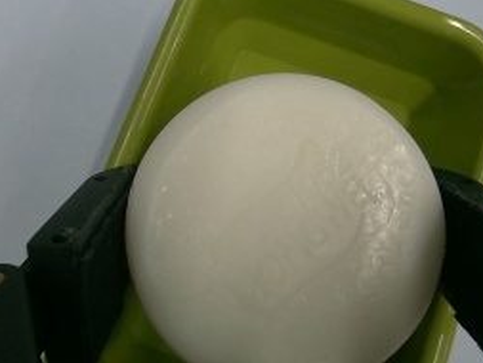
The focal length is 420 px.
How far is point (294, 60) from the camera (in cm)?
13.2
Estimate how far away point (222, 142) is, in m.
0.077
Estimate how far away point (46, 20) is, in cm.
14.4
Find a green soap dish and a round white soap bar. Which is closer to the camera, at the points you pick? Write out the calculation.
Green soap dish: pixel (270, 16), depth: about 12.6 cm
Round white soap bar: pixel (283, 232), depth: about 7.5 cm
Comparison: 7.5 < 12.6
Closer to the camera: round white soap bar
